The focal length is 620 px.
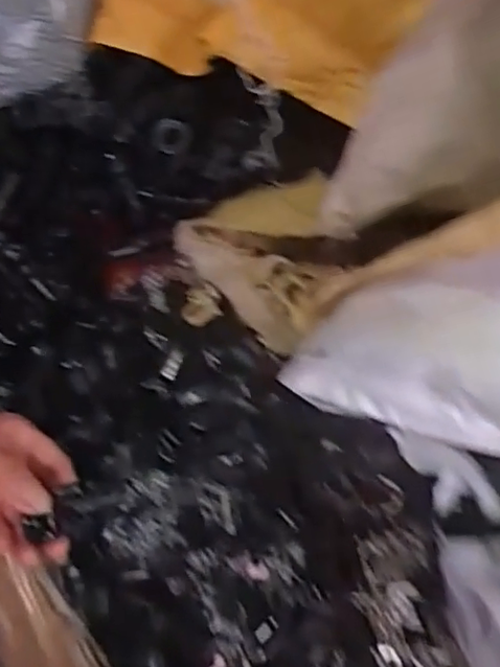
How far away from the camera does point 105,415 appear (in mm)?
426

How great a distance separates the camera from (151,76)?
500 mm

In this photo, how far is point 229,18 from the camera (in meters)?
0.454

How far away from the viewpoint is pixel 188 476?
1.378 ft

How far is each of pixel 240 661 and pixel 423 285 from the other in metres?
0.250

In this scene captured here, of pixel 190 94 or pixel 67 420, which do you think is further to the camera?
pixel 190 94

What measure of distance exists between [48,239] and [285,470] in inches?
9.30

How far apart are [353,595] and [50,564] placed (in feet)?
0.601

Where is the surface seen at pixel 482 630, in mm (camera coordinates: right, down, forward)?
(133, 170, 409)

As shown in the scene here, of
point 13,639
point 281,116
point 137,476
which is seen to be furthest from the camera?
point 281,116

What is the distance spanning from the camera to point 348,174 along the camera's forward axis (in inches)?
15.09

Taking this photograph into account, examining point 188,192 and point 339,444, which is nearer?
point 339,444

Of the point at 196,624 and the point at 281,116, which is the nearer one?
the point at 196,624

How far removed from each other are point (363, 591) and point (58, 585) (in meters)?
0.183

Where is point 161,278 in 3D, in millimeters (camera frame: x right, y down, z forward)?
(-71, -44, 488)

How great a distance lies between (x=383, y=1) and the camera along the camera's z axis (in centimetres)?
43.5

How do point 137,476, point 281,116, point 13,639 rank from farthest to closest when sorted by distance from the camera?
point 281,116 → point 137,476 → point 13,639

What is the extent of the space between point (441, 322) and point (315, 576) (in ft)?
0.561

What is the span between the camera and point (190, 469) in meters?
0.422

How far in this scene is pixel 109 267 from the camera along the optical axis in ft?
1.567

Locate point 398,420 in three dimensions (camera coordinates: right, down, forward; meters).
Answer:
(0.087, 0.050, 0.395)

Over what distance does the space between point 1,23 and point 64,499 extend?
365 mm

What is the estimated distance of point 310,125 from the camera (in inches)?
18.97
